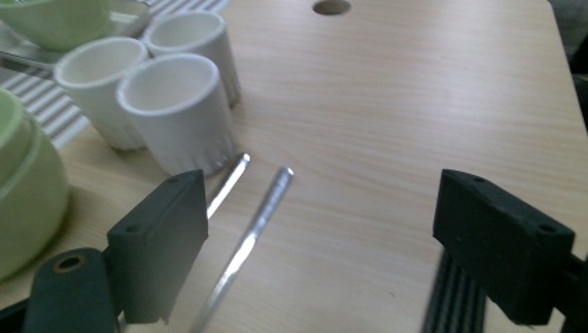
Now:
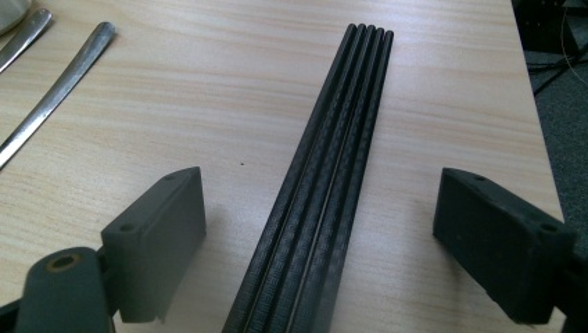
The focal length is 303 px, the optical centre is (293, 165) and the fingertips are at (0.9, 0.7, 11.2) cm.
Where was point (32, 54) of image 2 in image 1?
[238, 187]
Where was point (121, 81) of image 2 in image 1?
[300, 214]
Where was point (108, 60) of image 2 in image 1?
[289, 196]
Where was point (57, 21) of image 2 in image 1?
[252, 161]
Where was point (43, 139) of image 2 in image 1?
[256, 255]
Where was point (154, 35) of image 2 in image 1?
[316, 177]
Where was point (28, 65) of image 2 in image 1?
[236, 195]
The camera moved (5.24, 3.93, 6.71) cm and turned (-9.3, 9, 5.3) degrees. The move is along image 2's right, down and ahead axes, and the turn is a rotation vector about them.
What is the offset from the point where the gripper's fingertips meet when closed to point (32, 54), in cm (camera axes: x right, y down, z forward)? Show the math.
Match in image 1: (238, 187)
Lens distortion: small
Without the rotation = (238, 187) rotated by (9.3, -9, -5.3) degrees = (187, 145)
Disparity in x = 187 - 32 = 155 px
Pixels from centre = 187 - 293 = -106 px
Depth = (focal length * move right - pixels from centre * move ahead) / disparity = (303 * 5.24 - (-106) * 6.71) / 155 = (1587.72 - (-711.26)) / 155 = 2298.98 / 155 = 14.8 cm
Right of the camera ≈ -12.9 cm
Down from the camera ≈ -5.5 cm
Offset = (right, down, depth) - fingertips = (-12.9, -5.5, 14.8) - (0.9, 0.7, 11.2) = (-13.8, -6.2, 3.6) cm
If I closed now, would that point be between the fingertips? no
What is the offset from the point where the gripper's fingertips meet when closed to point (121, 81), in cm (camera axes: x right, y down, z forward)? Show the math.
Match in image 1: (300, 214)
Lens distortion: small
Without the rotation = (300, 214) rotated by (9.3, -9, -5.3) degrees = (255, 166)
Disparity in x = 255 - 121 = 134 px
Pixels from centre = 255 - 293 = -38 px
Depth = (focal length * move right - pixels from centre * move ahead) / disparity = (303 * 5.24 - (-38) * 6.71) / 134 = (1587.72 - (-254.98)) / 134 = 1842.7 / 134 = 13.8 cm
Right of the camera ≈ -8.0 cm
Down from the camera ≈ -3.9 cm
Offset = (right, down, depth) - fingertips = (-8.0, -3.9, 13.8) - (0.9, 0.7, 11.2) = (-8.9, -4.6, 2.6) cm
If I closed now, would that point be between the fingertips? no
